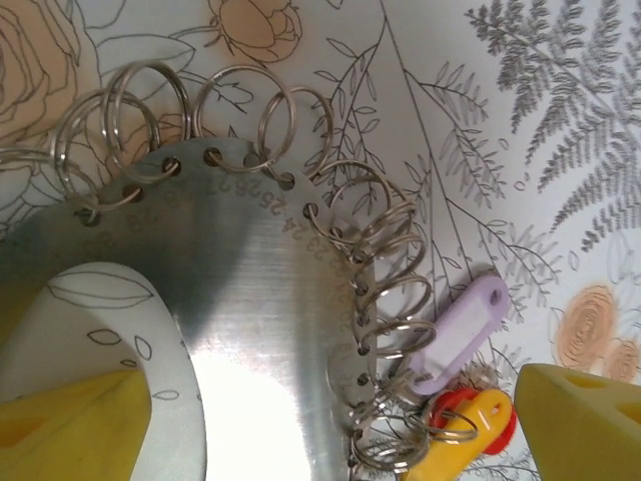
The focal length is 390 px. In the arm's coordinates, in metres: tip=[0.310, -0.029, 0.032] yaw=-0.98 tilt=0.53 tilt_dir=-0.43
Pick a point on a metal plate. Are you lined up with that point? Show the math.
Metal plate: at (256, 291)
Spot straight below the gripper: (300, 351)
Gap right in the picture ≈ -0.012 m
Gap up in the picture ≈ 0.020 m
Picture right, in the arm's axes = (cos(yaw), sin(yaw)) = (cos(-0.98), sin(-0.98)) = (0.557, -0.830)
Picture up, in the arm's axes = (-sin(yaw), cos(yaw)) = (0.830, 0.557)
Move = gap right * picture right + gap up * picture up = -0.012 * (0.557, -0.830) + 0.020 * (0.830, 0.557) = (0.010, 0.021) m
New position = tip + move = (0.310, -0.029) + (0.010, 0.021) = (0.320, -0.008) m
Length of the move = sqrt(0.010^2 + 0.021^2) = 0.023 m
Lined up (within 0.02 m)? 0.023 >= 0.02, so no
